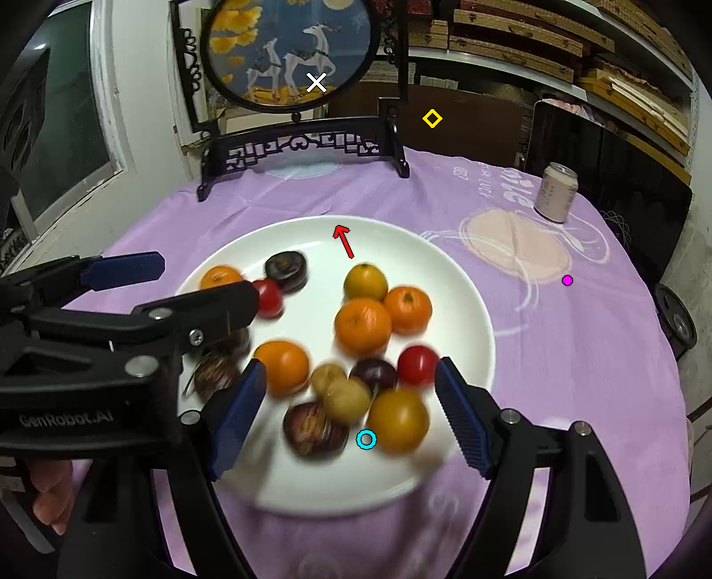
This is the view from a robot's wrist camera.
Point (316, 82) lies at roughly 0.366 m from the camera.
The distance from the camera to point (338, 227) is 0.271 m.
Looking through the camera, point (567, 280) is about 0.249 m away.
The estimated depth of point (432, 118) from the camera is 0.899 m.
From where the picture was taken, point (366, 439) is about 0.152 m away.
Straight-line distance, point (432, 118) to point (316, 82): 0.733 m.
